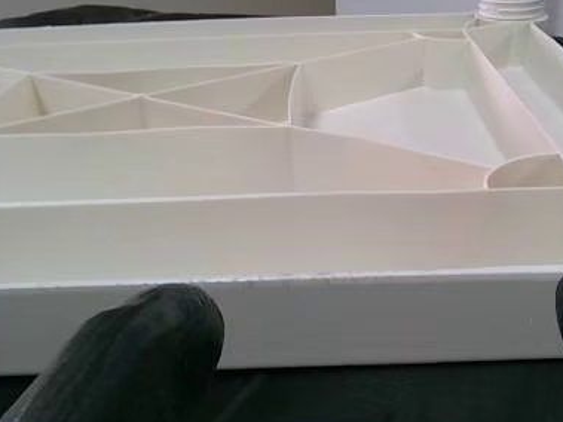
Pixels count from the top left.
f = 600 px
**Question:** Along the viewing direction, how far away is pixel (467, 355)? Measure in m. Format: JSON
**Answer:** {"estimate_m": 0.161}

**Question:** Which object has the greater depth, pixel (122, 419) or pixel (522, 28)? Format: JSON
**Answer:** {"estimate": "pixel (522, 28)"}

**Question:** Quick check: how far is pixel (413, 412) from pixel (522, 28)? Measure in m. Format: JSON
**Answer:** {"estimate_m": 0.333}

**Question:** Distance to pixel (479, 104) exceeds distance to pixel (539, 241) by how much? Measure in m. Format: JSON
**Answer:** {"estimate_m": 0.160}

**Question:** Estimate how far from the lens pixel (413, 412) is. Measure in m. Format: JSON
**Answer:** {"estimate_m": 0.152}

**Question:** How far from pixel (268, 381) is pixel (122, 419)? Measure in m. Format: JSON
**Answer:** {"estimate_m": 0.099}

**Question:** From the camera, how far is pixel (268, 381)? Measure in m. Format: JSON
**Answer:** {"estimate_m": 0.164}

